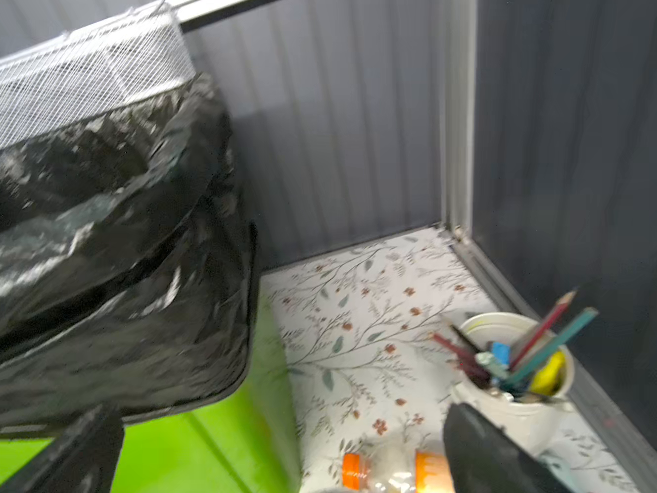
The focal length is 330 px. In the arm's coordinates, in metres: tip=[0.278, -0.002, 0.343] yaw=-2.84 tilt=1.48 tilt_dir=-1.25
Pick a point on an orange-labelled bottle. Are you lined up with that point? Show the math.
Orange-labelled bottle: pixel (401, 481)
Where the gripper would land if it went straight down: below the picture
Offset right in the picture ~ 0.044 m
Offset up in the picture ~ 0.105 m
Picture right, in the arm's axes = (cos(yaw), sin(yaw)) = (cos(-2.84), sin(-2.84)) = (-0.955, -0.297)
Picture up, in the arm's axes = (-sin(yaw), cos(yaw)) = (0.297, -0.955)
Move = offset right * picture right + offset up * picture up = 0.044 * (-0.955, -0.297) + 0.105 * (0.297, -0.955) = (-0.011, -0.113) m
Goal = tip + move = (0.278, -0.002) + (-0.011, -0.113) = (0.267, -0.115) m
Length of the move = sqrt((-0.011)**2 + (-0.113)**2) = 0.114 m
Lined up (within 0.02 m)? 0.114 >= 0.02, so no
